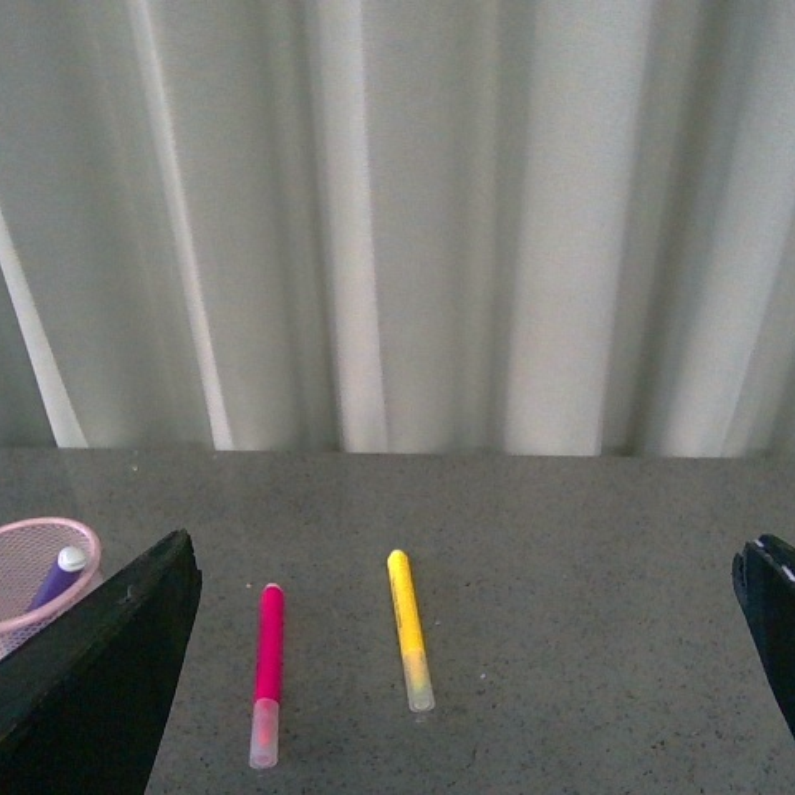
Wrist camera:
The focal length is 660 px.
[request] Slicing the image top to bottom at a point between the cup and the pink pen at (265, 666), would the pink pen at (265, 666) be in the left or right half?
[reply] right
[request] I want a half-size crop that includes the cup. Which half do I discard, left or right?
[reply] right
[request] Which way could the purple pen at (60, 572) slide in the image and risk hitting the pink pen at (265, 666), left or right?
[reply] right
